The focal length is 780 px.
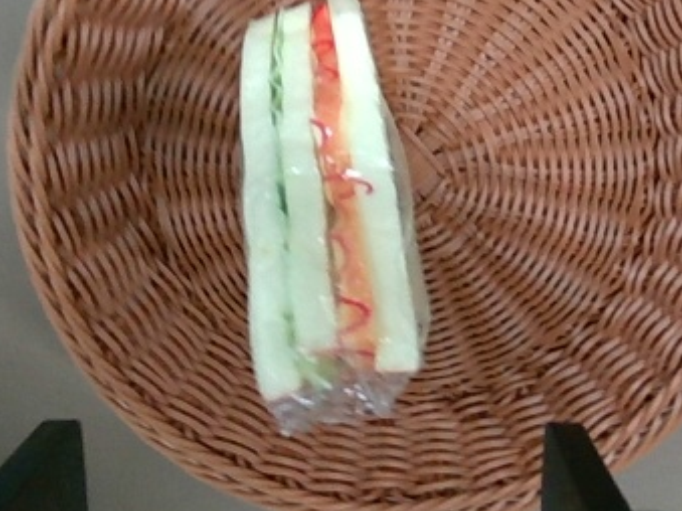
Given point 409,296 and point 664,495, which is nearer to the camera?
point 409,296

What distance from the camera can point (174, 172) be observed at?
0.34 meters

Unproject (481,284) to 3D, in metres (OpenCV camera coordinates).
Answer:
(0.062, 0.012, 0.342)

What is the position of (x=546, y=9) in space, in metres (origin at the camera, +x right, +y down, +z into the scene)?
(0.082, -0.099, 0.302)

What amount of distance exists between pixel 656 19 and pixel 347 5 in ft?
0.39

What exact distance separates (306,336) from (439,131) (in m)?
0.12

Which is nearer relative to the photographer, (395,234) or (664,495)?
(395,234)

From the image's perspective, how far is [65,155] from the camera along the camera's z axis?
1.008ft

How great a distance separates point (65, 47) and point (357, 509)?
0.22 m

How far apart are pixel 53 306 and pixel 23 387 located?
9.5cm

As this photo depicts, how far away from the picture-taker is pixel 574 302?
341mm

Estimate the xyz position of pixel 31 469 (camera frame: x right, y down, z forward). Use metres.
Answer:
(-0.050, 0.035, 0.133)

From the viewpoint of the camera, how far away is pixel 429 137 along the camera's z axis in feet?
1.05

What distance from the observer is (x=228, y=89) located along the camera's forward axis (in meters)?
0.32

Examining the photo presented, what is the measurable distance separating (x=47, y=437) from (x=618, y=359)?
0.25 meters

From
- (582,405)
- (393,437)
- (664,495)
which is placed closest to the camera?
(582,405)

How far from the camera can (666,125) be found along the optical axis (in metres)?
0.31

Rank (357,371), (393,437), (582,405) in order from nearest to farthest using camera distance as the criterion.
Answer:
(357,371), (582,405), (393,437)

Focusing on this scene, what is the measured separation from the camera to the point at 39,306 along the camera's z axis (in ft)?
1.23

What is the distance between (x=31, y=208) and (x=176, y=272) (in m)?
0.07

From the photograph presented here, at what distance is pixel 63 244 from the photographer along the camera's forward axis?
1.025ft

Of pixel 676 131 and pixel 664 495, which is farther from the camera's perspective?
pixel 664 495

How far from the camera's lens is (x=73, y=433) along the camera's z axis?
0.15 metres
